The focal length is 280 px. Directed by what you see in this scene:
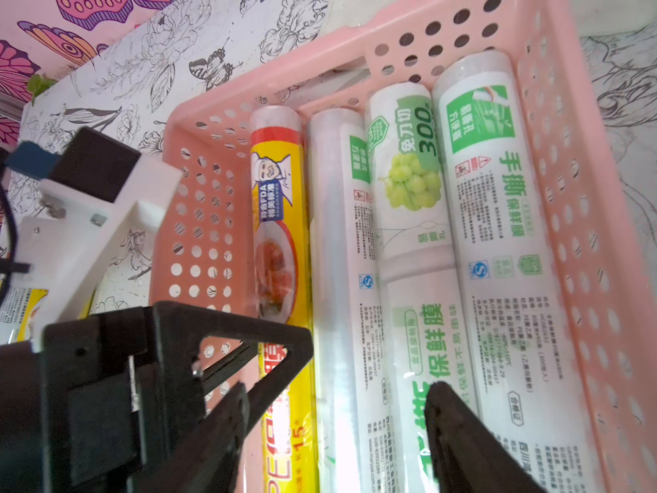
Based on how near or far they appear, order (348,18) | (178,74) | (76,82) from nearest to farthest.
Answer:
(348,18)
(178,74)
(76,82)

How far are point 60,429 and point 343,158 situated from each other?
17.5 centimetres

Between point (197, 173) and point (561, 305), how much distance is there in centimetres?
25.6

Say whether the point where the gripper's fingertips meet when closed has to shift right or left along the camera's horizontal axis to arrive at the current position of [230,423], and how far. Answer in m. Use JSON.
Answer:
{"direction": "left", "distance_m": 0.032}

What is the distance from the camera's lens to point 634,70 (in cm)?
16.4

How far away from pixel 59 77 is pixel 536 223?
2.694 ft

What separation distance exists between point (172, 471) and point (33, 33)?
732mm

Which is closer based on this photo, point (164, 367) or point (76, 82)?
point (164, 367)

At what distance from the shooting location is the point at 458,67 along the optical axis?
0.537ft

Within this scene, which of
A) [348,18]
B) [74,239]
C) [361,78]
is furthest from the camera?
[348,18]

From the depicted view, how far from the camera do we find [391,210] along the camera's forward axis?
0.559 ft

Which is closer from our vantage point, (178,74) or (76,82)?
(178,74)

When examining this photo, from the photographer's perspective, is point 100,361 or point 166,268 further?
point 166,268

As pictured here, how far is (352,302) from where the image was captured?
17.4 cm

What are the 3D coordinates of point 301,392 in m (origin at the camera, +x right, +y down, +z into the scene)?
(-0.017, 0.086, 0.177)

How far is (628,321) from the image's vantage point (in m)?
0.10

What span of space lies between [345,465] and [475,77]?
0.725 feet

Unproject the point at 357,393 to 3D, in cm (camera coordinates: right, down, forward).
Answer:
(1.7, 8.0, 16.3)

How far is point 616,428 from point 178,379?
17.2 cm

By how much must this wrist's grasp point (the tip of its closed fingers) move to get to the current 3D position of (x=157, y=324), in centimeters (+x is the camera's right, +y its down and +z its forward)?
(-6.3, -2.4, 0.3)

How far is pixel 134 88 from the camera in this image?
1.356 ft

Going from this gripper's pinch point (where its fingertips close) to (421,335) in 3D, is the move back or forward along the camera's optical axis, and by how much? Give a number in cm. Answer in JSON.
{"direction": "forward", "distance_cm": 5.4}

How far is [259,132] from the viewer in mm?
203

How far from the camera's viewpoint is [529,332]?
0.13 meters

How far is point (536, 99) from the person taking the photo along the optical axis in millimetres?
139

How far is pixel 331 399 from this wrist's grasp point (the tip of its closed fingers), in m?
0.08

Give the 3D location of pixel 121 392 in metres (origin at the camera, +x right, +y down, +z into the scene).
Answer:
(-0.066, 0.043, 0.091)
